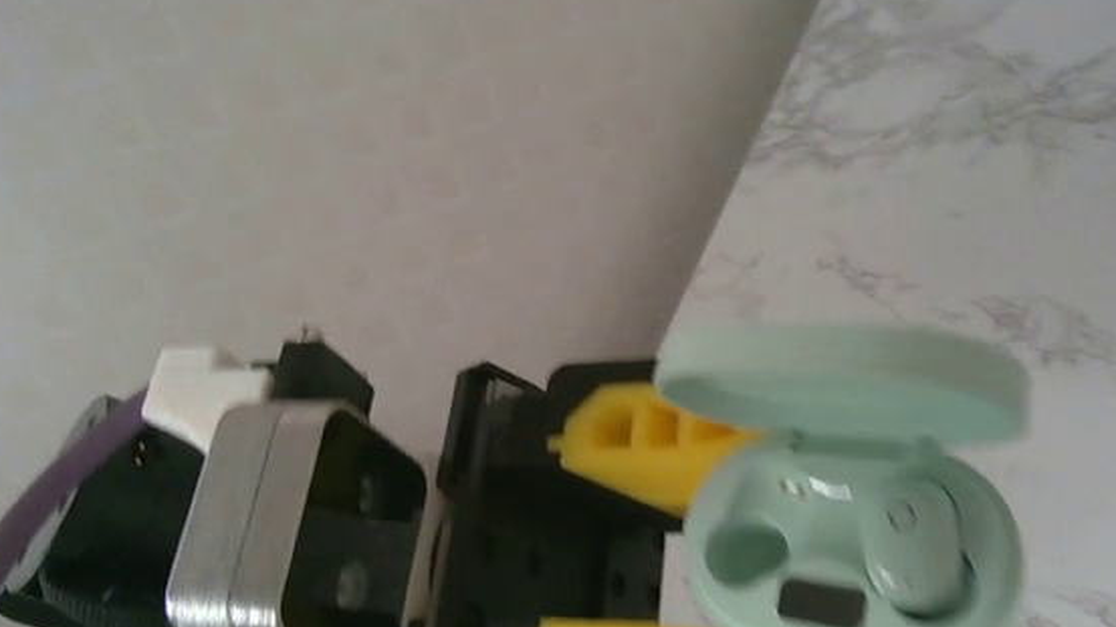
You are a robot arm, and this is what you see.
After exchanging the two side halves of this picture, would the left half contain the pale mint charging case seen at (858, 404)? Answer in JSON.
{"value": "yes"}
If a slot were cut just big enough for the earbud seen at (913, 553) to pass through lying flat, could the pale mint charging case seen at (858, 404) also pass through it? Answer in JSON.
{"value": "no"}
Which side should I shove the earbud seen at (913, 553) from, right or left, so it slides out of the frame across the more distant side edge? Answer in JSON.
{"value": "right"}
